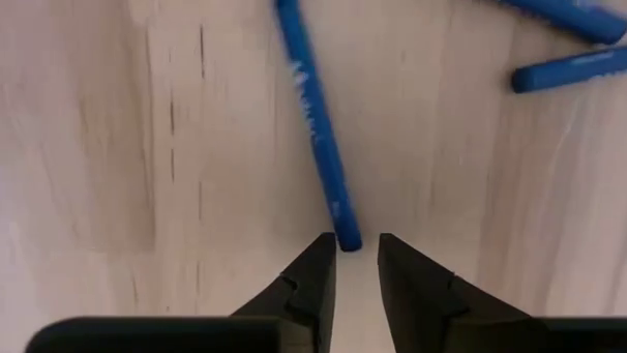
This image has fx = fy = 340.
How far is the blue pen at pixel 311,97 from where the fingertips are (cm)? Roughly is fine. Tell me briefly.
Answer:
Approximately 5 cm.
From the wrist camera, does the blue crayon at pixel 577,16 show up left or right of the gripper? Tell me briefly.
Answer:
Right, I think.
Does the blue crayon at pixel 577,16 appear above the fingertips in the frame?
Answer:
Yes.
